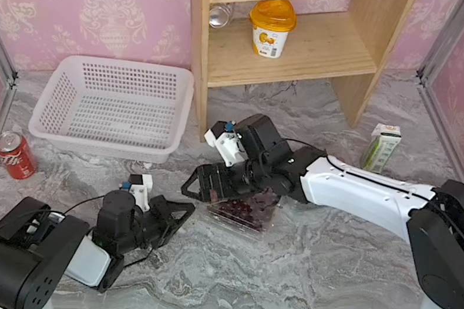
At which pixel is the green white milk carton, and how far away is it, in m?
(385, 138), 0.926 m
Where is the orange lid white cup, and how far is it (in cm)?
(271, 21), 89.4 cm
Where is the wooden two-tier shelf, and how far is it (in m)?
(288, 7), 0.910 m
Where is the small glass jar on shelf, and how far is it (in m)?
(219, 13), 0.964 m
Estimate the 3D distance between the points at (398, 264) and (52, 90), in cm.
86.6
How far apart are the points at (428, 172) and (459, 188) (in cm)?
58.4
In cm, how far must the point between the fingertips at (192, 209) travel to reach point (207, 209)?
5.0
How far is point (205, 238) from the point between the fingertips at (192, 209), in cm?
7.4
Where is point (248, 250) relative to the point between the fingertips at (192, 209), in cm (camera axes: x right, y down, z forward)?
11.6, 8.6, 0.0
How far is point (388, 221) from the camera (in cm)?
53.7
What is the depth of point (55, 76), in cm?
109.2
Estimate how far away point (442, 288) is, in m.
0.49
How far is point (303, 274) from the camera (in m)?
0.88
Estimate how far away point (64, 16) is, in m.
1.12
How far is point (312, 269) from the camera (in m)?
0.89
